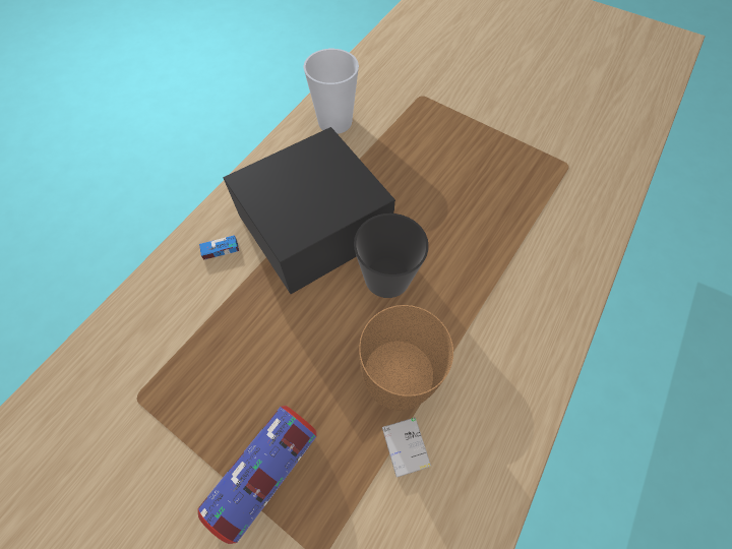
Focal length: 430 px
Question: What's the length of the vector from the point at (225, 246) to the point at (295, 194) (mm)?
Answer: 137

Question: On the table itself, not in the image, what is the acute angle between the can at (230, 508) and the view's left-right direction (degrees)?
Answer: 54

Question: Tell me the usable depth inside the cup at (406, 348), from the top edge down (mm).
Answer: 101

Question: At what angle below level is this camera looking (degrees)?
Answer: 62

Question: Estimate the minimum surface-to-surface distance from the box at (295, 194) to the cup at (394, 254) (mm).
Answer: 6

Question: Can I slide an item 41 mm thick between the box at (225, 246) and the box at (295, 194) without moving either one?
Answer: no

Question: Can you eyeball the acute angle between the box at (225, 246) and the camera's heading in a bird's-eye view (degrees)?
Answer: 72

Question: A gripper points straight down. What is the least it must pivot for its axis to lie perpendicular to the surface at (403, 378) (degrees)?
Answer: 0

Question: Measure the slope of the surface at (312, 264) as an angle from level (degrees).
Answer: 90

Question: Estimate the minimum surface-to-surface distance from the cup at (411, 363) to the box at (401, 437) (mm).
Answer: 11

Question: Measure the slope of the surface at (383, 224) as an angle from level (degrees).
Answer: 81

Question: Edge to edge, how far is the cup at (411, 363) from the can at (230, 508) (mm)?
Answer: 73

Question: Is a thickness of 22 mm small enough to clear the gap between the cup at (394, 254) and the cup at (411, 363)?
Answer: yes

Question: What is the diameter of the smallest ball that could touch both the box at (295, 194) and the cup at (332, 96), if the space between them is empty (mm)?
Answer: 68

